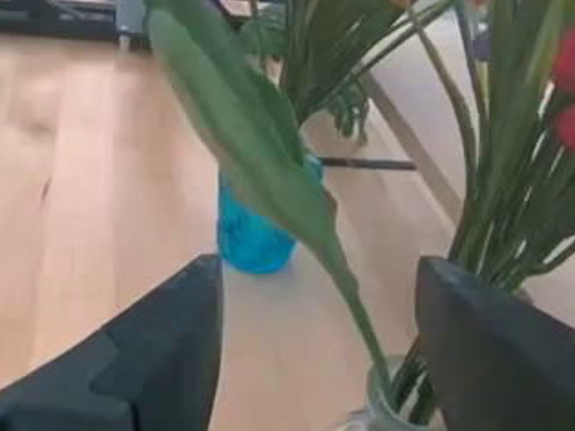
true distance the spot at x=75, y=293 to the spot at x=387, y=216:
260 mm.
nearer item, the spot at x=387, y=216 vs the spot at x=216, y=251:
The spot at x=216, y=251.
the spot at x=528, y=411 distance from viewpoint:
73 mm.
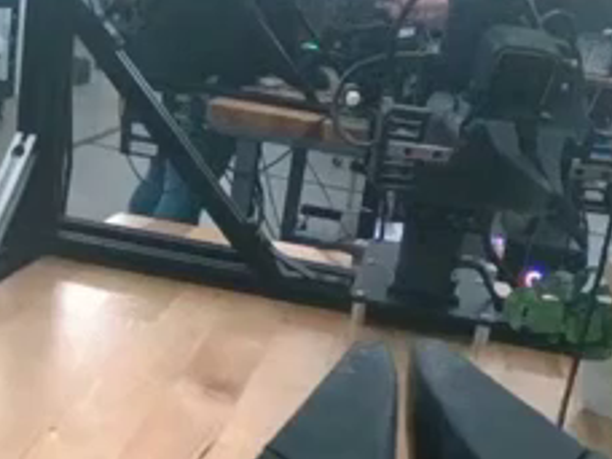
true distance the spot at x=460, y=403 to the spot at x=446, y=248:
666 mm.
nearer item, the spot at x=548, y=79 vs the spot at x=138, y=275:
The spot at x=548, y=79.
the spot at x=460, y=403 distance from viewpoint:
87 mm.
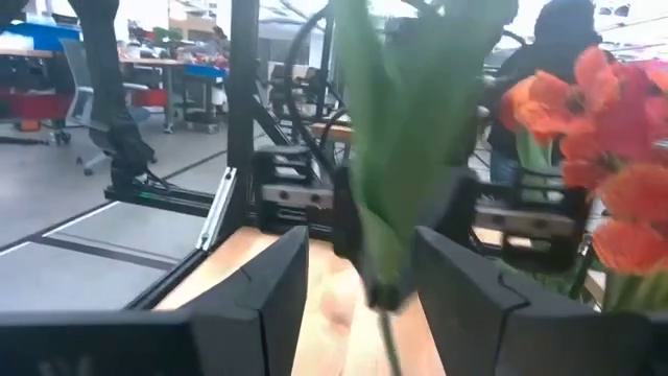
true distance the spot at x=63, y=132 to the spot at x=20, y=34:
1056 mm.
nearer item, the spot at x=63, y=132 vs the spot at x=20, y=34:
The spot at x=20, y=34.
the spot at x=454, y=224 distance from viewpoint:
173 mm.
